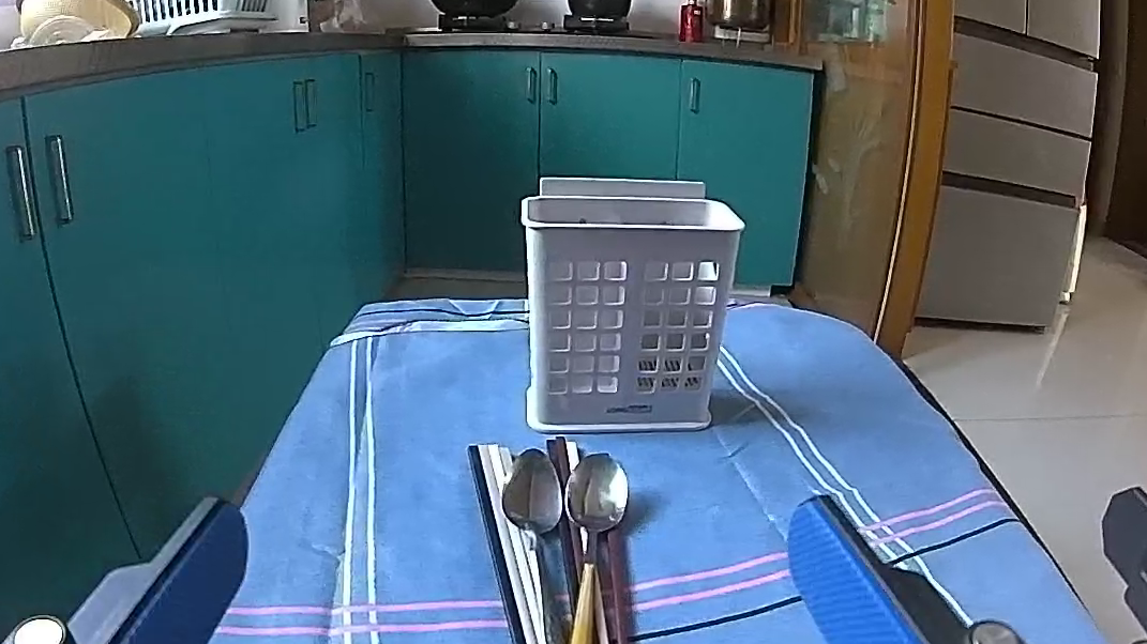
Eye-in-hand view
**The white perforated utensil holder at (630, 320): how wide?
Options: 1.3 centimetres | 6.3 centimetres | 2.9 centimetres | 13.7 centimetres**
13.7 centimetres

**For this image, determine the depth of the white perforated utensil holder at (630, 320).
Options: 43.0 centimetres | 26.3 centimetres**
43.0 centimetres

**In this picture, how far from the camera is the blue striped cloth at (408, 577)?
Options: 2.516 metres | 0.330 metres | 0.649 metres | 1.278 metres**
0.330 metres

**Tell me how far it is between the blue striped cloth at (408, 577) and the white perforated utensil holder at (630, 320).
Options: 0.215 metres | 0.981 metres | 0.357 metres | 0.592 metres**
0.215 metres

